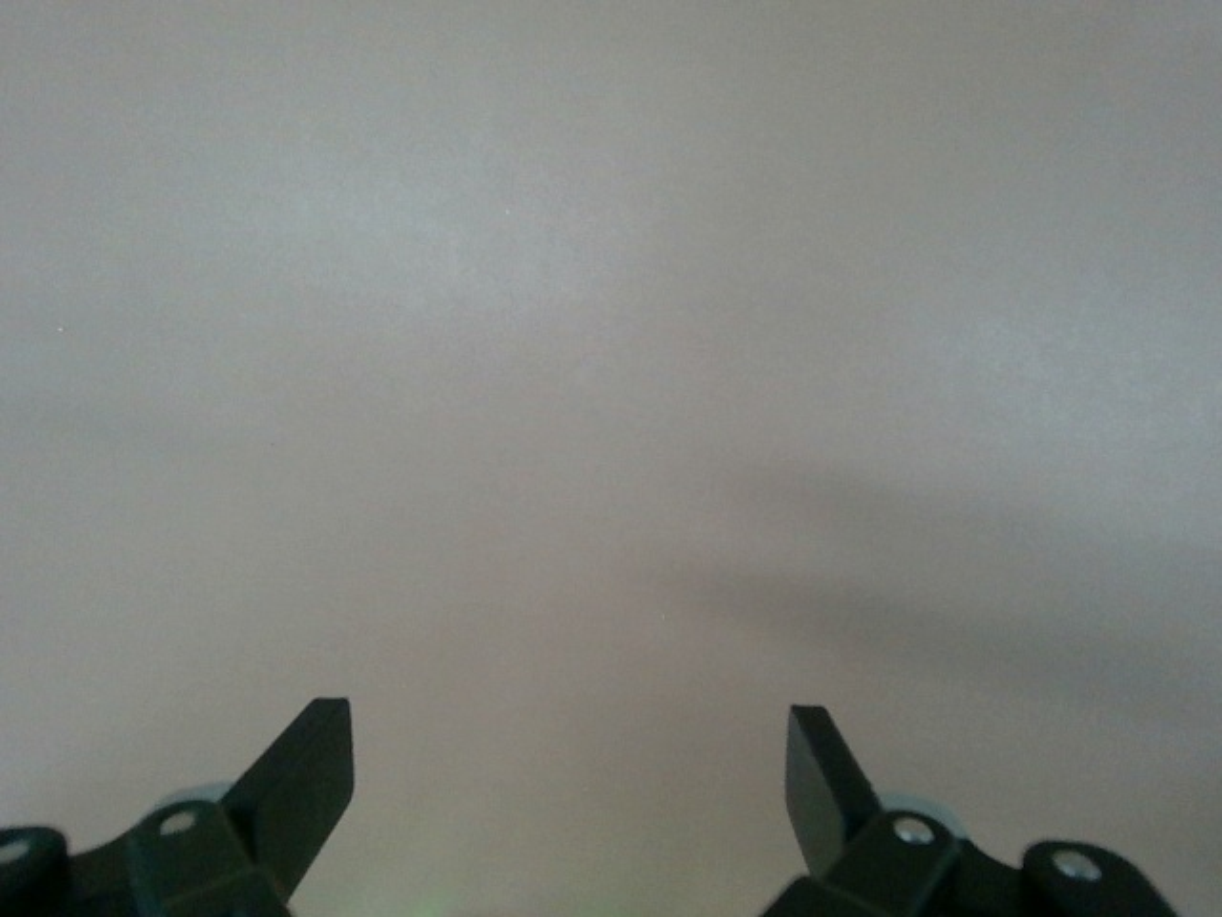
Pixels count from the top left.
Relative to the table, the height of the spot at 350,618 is 0 mm.
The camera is 603 mm above the table.
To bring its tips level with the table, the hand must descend 450 mm.
